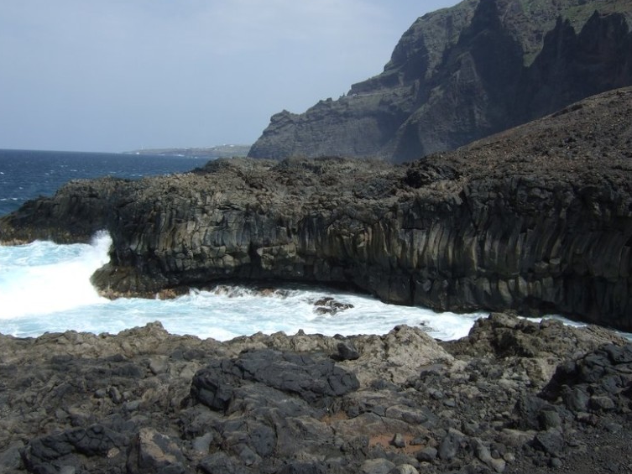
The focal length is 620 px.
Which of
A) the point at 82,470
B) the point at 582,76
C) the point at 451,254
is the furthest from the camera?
the point at 582,76

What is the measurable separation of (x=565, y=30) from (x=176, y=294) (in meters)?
56.2

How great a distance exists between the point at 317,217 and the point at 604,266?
9302 millimetres

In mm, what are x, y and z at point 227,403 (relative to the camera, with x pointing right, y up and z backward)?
(-1156, -2169, -7986)

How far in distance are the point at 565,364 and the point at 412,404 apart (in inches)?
95.4

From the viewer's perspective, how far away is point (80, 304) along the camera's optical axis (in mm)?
21303

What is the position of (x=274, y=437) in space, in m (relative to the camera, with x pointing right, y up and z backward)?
(-0.50, -2.37, -7.27)

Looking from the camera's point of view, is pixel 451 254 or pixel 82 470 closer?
pixel 82 470

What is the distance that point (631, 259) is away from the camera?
1701 centimetres

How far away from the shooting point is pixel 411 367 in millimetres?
10086

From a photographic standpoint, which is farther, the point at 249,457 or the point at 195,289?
the point at 195,289

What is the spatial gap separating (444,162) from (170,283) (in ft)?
37.3

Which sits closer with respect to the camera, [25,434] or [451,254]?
[25,434]

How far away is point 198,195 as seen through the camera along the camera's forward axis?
74.8ft

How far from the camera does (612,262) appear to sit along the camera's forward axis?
17301 mm

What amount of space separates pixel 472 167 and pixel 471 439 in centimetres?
1720

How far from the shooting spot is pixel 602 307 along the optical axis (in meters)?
17.6

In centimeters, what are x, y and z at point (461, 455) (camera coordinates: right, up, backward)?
(171, -256, -723)

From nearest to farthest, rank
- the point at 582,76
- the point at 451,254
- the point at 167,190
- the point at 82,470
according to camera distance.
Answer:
1. the point at 82,470
2. the point at 451,254
3. the point at 167,190
4. the point at 582,76

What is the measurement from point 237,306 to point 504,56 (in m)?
69.7

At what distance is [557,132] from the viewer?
28.4 m

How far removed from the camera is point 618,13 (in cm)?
5399

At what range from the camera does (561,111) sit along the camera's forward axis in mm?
34840
